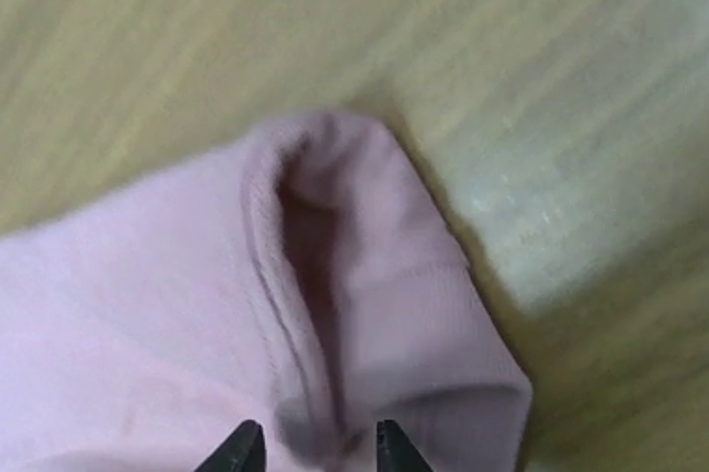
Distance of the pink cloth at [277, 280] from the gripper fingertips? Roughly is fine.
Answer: 3 centimetres
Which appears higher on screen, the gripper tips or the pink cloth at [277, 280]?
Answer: the pink cloth at [277, 280]
